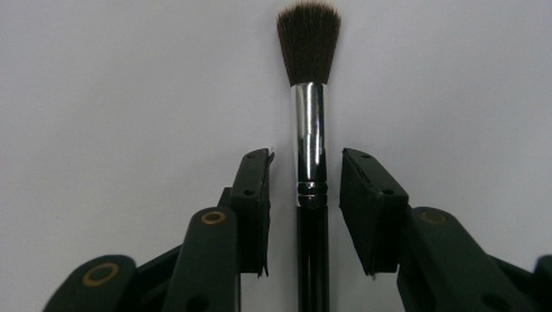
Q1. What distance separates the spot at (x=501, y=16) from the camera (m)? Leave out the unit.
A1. 0.110

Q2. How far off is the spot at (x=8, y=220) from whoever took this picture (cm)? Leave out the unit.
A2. 12.5

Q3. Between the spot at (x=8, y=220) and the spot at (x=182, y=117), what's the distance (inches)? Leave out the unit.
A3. 3.6

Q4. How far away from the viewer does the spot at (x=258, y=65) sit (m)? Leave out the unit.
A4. 0.117

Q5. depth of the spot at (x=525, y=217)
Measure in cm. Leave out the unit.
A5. 10.7

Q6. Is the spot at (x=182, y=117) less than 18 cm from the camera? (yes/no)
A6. Yes

